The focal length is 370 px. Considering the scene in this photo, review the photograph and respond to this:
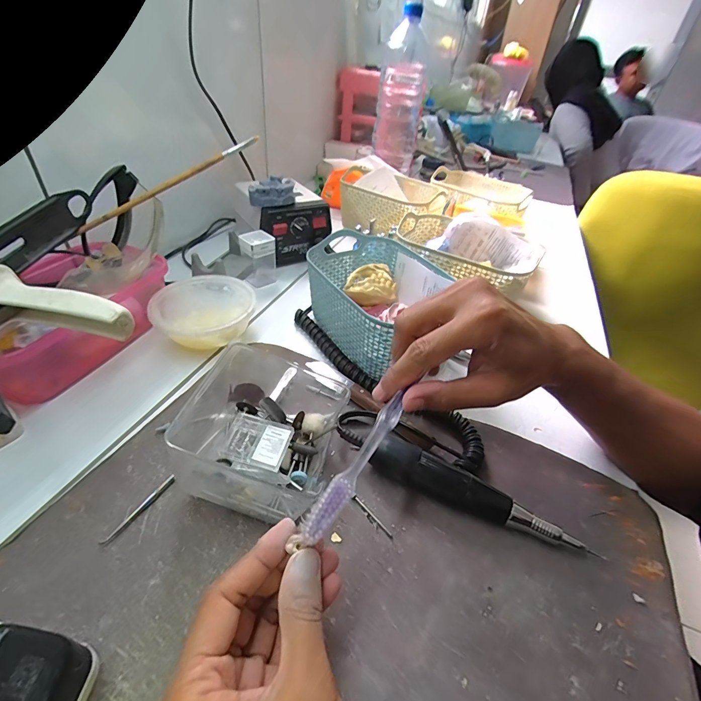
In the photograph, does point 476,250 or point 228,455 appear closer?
point 228,455

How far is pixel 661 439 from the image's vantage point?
0.287 meters

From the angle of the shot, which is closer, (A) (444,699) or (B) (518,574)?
(A) (444,699)

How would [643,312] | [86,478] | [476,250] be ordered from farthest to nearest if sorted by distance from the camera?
[643,312], [476,250], [86,478]

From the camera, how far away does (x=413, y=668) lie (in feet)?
0.663

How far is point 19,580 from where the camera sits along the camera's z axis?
0.215 metres

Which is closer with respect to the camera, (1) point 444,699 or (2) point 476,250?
(1) point 444,699

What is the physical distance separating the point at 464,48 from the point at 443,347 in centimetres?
221.0

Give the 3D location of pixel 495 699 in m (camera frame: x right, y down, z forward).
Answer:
(0.076, 0.183, 0.195)

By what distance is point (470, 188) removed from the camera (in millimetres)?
702

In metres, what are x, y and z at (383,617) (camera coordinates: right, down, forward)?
(0.019, 0.158, 0.219)

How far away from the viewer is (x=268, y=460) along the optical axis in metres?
0.261

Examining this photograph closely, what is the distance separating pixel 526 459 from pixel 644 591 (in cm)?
10.6

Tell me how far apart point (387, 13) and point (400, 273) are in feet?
3.025

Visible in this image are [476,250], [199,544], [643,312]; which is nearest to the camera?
[199,544]

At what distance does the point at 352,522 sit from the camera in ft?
0.856

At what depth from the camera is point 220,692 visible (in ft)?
0.474

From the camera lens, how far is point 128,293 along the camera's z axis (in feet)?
1.233

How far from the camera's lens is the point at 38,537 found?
236mm

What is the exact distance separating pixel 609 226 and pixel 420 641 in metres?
0.877

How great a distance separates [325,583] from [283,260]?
42.6cm

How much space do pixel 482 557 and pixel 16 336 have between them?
1.254 ft

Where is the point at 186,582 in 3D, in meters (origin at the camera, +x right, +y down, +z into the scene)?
(-0.099, 0.140, 0.224)
